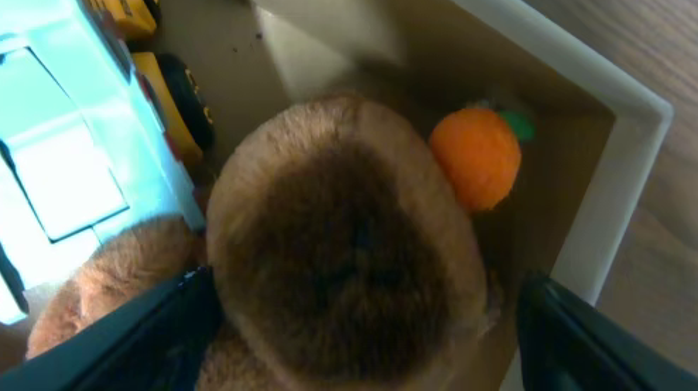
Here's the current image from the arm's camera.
Sweeping your gaze from the left side of the picture, which of the brown plush toy at <344, 257> or the small orange ball at <475, 148> would you notice earlier? -> the brown plush toy
If this photo were printed on thin paper and viewed from the printed side, on which side would the small orange ball at <475, 148> be: left or right? -> right
Which is nearer to bumping into the bottom border of the picture: the brown plush toy at <344, 257> or the small orange ball at <475, 148>? -> the brown plush toy
